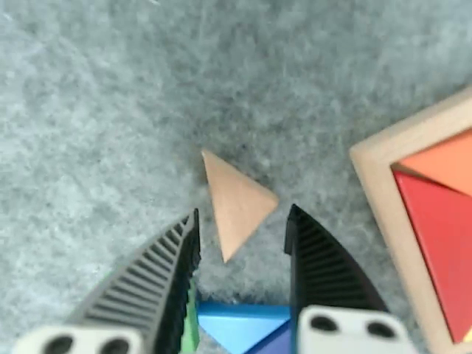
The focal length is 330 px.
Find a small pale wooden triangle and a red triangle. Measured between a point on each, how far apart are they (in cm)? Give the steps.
Small pale wooden triangle: pixel (243, 203), depth ≈ 12.1 cm
Red triangle: pixel (439, 210), depth ≈ 12.3 cm
Offset across the image ≈ 7.1 cm
Depth offset = 12.3 − 12.1 = 0.2 cm
Straight-line distance = √(offset across the image² + depth offset²) = √(7.1² + 0.2²) = 7.1 cm
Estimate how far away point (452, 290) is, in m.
0.136
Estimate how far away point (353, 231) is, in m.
0.134
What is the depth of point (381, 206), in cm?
12.3
